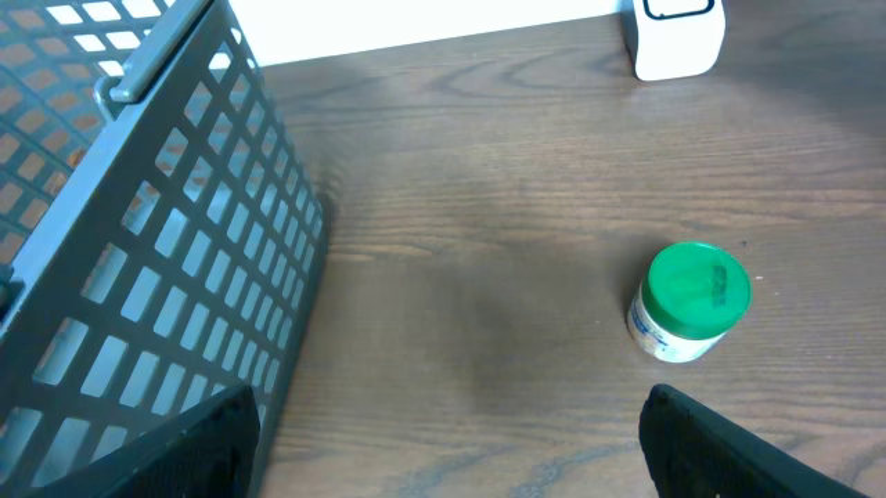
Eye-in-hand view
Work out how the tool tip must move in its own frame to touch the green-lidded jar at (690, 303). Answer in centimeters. 16.2 centimeters right, 9.1 centimeters down, 18.0 centimeters forward
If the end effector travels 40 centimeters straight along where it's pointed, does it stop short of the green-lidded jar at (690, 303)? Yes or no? No
